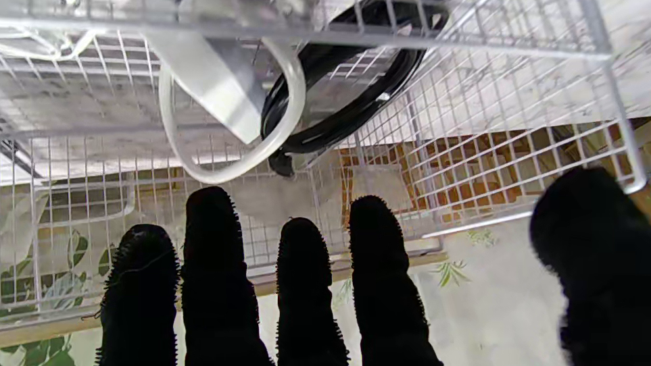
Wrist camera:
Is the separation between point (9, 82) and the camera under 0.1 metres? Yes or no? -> No.
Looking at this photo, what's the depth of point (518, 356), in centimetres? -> Around 71.5 centimetres.
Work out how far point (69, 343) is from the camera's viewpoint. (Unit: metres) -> It's about 0.628 metres away.
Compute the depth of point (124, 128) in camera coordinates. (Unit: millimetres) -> I'd say 379 millimetres.
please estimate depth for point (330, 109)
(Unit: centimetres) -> Looks like 41.8 centimetres.
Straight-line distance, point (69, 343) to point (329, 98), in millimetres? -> roughly 629 millimetres
